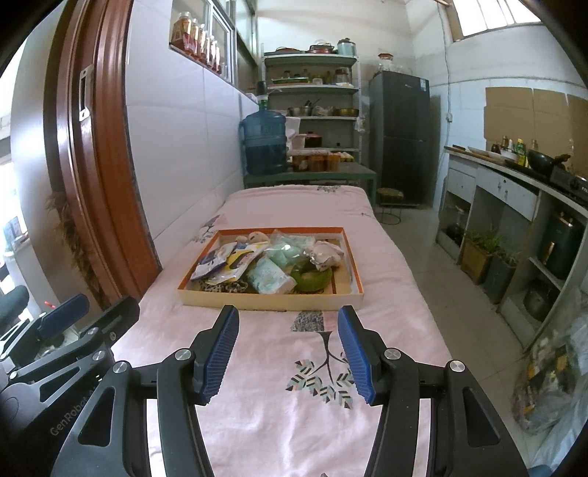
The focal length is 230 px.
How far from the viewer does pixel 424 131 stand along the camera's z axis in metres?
1.864

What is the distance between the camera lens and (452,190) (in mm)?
1259

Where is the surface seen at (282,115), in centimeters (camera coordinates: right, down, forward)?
(-4.8, -80.5, 117.8)

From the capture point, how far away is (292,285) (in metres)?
0.355

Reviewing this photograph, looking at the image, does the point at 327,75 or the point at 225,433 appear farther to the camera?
the point at 327,75

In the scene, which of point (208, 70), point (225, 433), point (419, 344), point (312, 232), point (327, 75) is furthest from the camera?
point (327, 75)

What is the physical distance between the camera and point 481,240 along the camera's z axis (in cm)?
105.1

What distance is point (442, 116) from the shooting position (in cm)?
171.0

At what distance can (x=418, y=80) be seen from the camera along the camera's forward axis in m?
1.516

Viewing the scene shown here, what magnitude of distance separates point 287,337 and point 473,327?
1096 millimetres

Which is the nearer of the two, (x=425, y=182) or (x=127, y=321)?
(x=127, y=321)

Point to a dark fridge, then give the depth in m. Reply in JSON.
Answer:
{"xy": [401, 136], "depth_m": 1.912}

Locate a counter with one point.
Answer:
(511, 184)

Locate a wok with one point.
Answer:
(540, 161)

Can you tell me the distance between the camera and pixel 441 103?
1648 millimetres

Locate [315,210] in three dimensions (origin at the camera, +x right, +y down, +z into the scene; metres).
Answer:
(0.083, -0.133, 0.724)

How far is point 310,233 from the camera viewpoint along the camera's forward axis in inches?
20.61

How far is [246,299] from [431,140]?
2.612 meters

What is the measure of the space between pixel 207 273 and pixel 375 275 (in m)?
0.305

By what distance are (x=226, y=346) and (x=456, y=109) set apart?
8.548 feet
